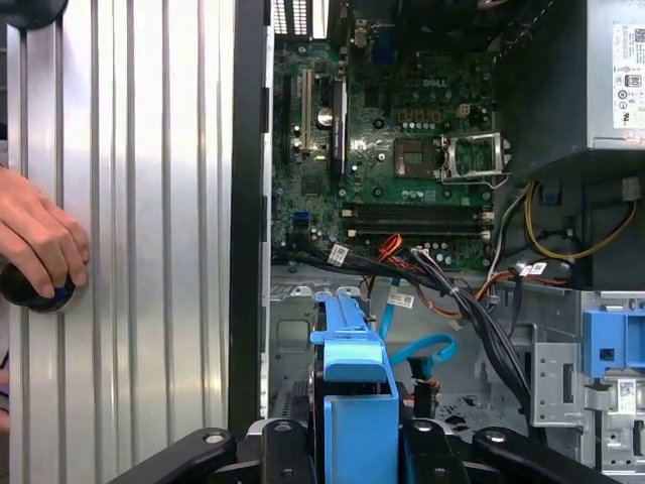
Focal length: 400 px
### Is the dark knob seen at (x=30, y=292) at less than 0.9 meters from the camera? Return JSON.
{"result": true}

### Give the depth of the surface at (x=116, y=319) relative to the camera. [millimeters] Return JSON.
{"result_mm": 441}

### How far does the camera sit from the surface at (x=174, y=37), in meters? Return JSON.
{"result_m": 0.448}

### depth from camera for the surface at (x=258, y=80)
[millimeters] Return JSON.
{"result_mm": 271}

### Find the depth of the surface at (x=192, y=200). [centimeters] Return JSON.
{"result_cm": 44.5}

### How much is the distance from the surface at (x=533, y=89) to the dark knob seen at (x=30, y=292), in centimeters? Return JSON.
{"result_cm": 52.0}

